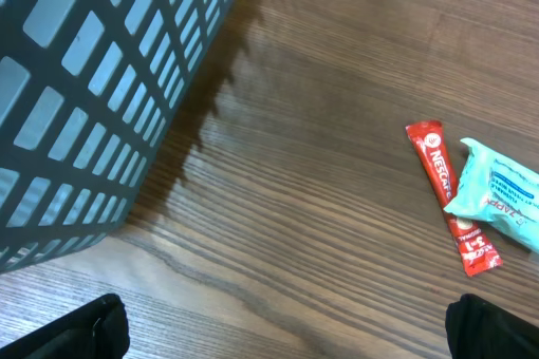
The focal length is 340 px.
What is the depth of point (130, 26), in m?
0.175
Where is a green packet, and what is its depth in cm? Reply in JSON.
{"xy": [508, 196], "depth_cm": 30.6}
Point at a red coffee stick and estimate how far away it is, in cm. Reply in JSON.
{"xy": [478, 252], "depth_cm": 32.0}
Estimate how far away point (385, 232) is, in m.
0.326
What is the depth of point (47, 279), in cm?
30.3
